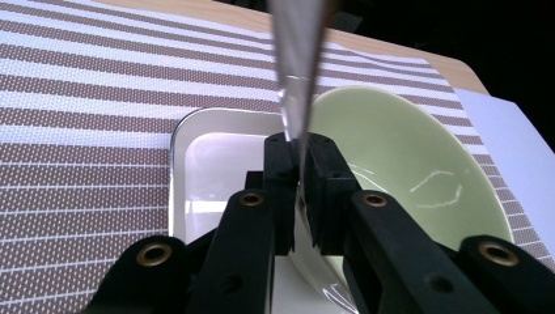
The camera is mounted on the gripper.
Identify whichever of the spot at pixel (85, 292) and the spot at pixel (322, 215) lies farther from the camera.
the spot at pixel (85, 292)
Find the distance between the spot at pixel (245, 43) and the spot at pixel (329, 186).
20.9 cm
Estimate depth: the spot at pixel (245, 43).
25.3 cm
